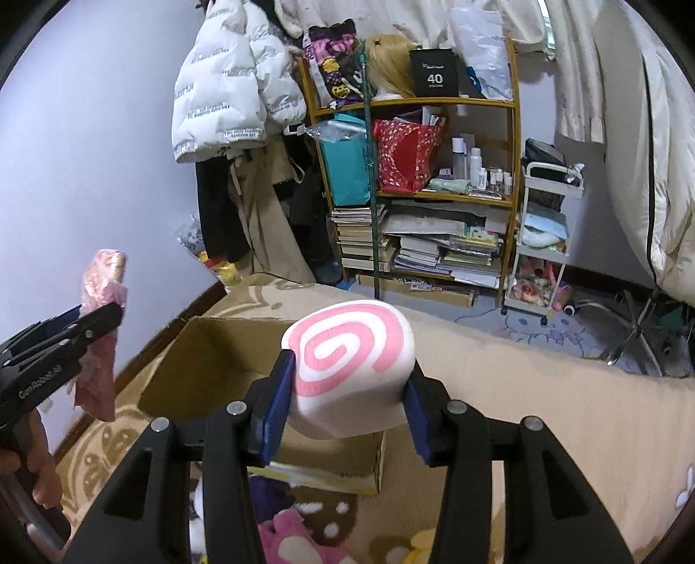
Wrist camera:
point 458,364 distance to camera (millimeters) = 333
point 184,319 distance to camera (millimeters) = 1156
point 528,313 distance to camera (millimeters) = 883
